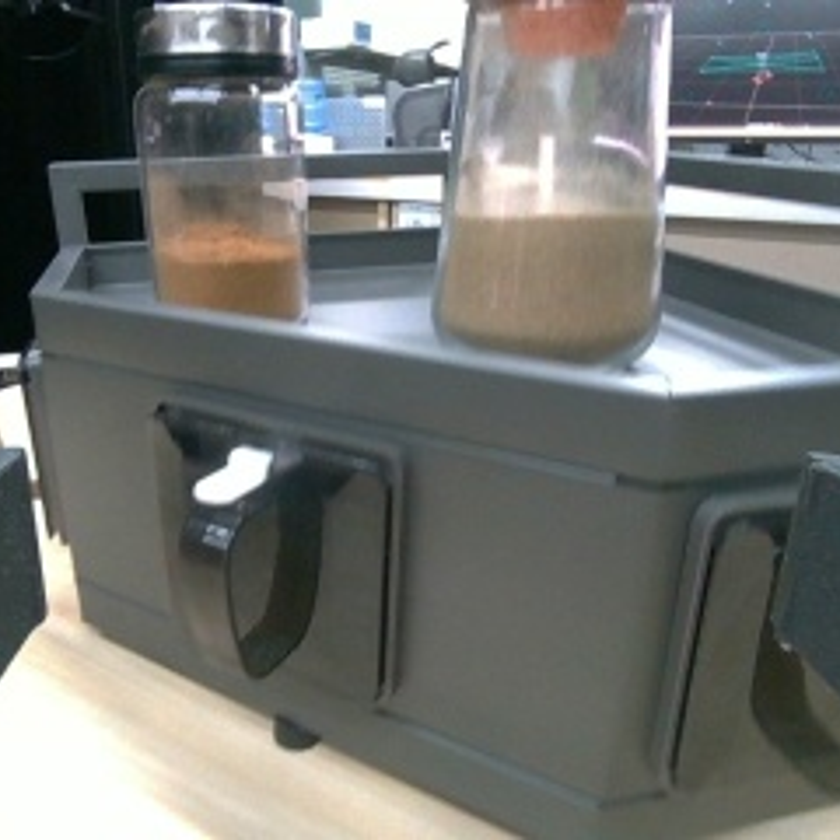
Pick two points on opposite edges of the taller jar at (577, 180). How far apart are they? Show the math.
Actual span: about 5.8 cm
Edge pixels: (448, 174), (661, 184)
Span in the image = sqrt((661 - 448)^2 + (184 - 174)^2) = 213 px
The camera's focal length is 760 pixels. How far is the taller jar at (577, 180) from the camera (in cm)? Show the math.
Distance = focal length * actual span / span in the image = 760 * 5.8 / 213 = 20.7 cm
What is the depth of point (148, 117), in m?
0.26
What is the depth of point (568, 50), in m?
0.19
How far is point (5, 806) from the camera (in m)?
0.24
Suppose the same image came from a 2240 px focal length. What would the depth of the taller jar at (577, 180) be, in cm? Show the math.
Distance = focal length * actual span / span in the image = 2240 * 5.8 / 213 = 61.0 cm
